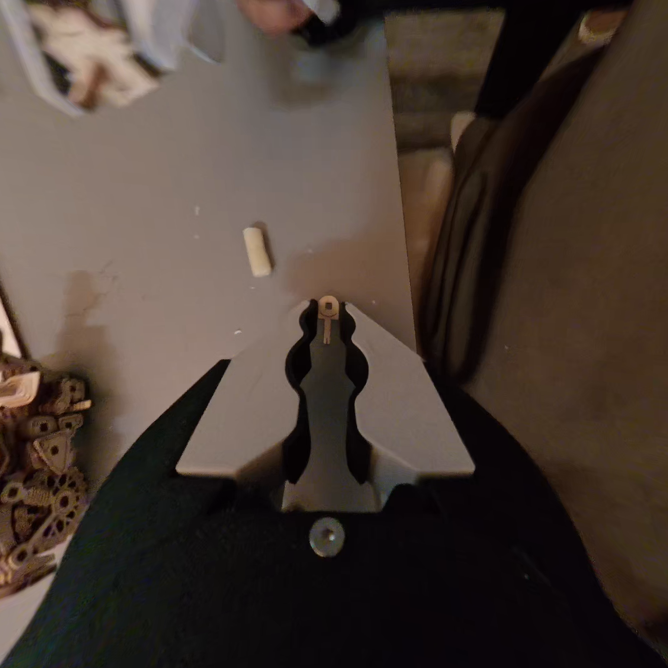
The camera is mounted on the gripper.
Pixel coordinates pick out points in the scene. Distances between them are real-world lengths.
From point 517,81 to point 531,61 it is 18 mm.
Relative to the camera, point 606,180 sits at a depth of 136 mm.
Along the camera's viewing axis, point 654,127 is 117 mm out.
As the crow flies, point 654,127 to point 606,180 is 22 mm.
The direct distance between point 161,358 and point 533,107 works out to 260 mm.
